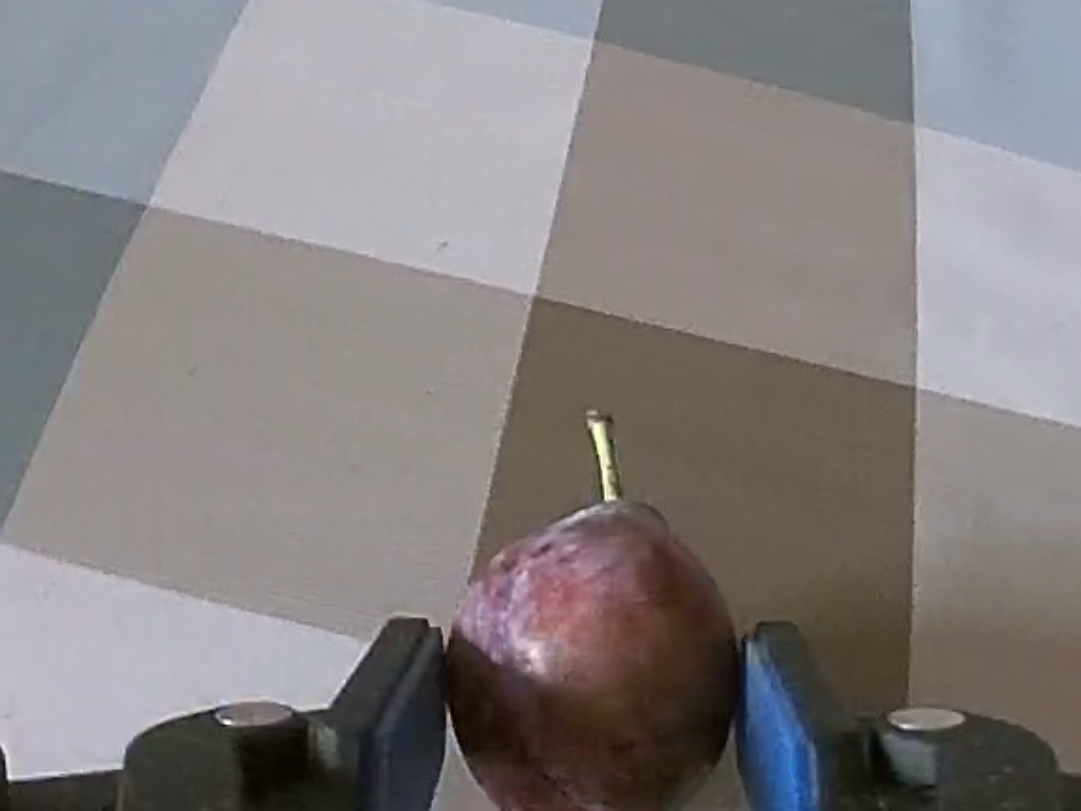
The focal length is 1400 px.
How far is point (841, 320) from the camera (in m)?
0.227
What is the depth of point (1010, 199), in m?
0.254
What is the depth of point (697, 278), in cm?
22.6
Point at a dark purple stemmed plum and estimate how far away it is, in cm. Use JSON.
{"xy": [588, 686], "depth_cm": 13.2}
